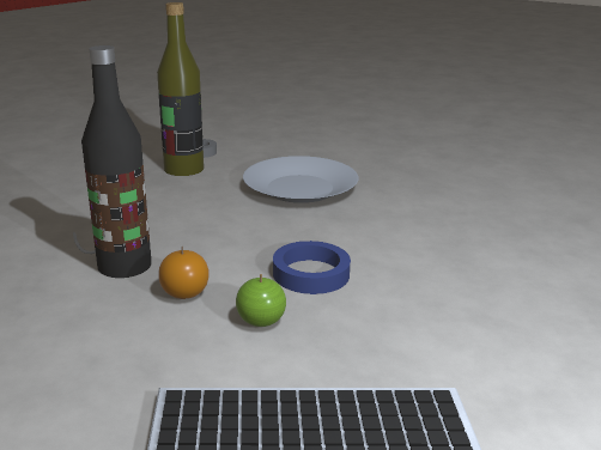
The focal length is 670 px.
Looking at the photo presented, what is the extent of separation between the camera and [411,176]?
124.9 centimetres

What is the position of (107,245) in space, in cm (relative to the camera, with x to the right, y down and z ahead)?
(-25.7, 2.8, 87.6)

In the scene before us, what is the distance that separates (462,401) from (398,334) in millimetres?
124

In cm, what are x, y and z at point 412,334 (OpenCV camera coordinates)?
(12.9, 12.7, 80.1)

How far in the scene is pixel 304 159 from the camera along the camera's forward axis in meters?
1.259

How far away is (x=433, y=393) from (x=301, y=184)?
578mm

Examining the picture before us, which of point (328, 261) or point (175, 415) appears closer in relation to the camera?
point (175, 415)

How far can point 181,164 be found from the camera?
4.013ft

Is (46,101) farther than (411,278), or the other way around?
(46,101)

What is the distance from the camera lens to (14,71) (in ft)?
6.516

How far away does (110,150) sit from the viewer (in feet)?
2.680

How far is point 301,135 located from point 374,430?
2.968 feet

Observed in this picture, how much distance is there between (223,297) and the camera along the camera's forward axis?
86.0cm

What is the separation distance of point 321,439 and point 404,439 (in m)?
0.074

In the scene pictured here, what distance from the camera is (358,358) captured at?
0.756 meters

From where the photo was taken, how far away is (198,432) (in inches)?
24.44

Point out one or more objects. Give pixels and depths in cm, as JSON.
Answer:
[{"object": "bottle", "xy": [180, 101], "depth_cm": 117.2}, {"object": "keyboard", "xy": [314, 444], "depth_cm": 61.3}]
